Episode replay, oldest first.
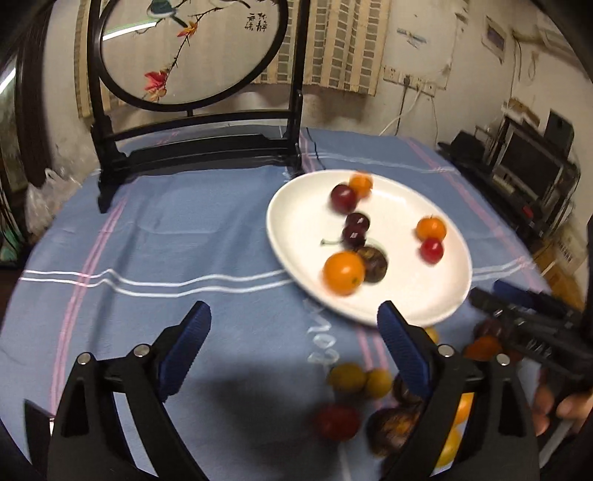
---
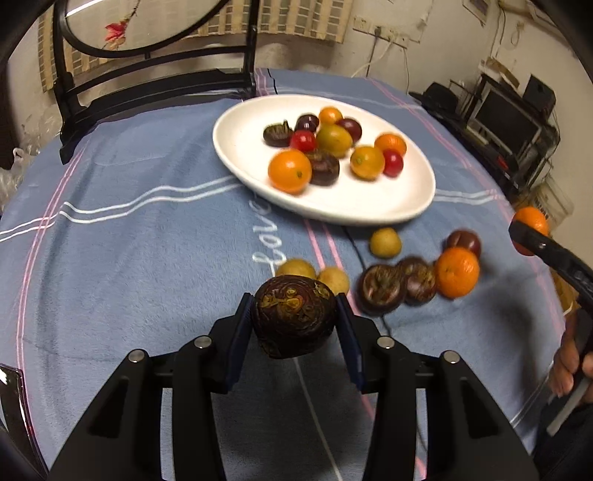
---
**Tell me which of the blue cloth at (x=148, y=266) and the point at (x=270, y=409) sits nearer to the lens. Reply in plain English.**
The nearer to the camera, of the blue cloth at (x=148, y=266) and the point at (x=270, y=409), is the point at (x=270, y=409).

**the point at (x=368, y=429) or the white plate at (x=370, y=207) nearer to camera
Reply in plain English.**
When the point at (x=368, y=429) and the white plate at (x=370, y=207) are compared by distance to the camera, the closer is the point at (x=368, y=429).

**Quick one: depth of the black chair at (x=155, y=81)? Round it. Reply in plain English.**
The camera's distance to the black chair at (x=155, y=81) comes out to 25 centimetres.

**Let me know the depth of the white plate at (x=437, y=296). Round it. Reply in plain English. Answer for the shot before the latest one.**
The white plate at (x=437, y=296) lies at roughly 21 centimetres from the camera.

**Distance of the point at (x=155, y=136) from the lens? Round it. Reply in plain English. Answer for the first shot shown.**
The scene depth at the point at (x=155, y=136) is 47 centimetres.

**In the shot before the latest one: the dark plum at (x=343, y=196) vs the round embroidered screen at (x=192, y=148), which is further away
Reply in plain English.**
Comparing how far the dark plum at (x=343, y=196) and the round embroidered screen at (x=192, y=148) are from the camera, the farther is the round embroidered screen.

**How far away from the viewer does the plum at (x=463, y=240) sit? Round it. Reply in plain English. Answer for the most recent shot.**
The camera is separated from the plum at (x=463, y=240) by 17 centimetres.

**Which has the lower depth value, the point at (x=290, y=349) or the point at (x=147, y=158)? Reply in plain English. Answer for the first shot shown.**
In the comparison between the point at (x=290, y=349) and the point at (x=147, y=158), the closer to the camera is the point at (x=290, y=349).

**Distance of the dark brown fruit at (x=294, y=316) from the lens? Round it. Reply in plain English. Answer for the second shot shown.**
As far as I can tell, the dark brown fruit at (x=294, y=316) is 9 centimetres from the camera.

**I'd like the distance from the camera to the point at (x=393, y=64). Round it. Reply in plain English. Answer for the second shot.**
The point at (x=393, y=64) has a depth from the camera of 84 centimetres.

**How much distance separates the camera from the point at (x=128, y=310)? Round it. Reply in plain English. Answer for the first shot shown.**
The camera sees the point at (x=128, y=310) at a depth of 17 centimetres.

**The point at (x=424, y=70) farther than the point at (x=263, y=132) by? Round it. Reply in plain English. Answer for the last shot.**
The front-to-back separation from the point at (x=263, y=132) back to the point at (x=424, y=70) is 63 centimetres.

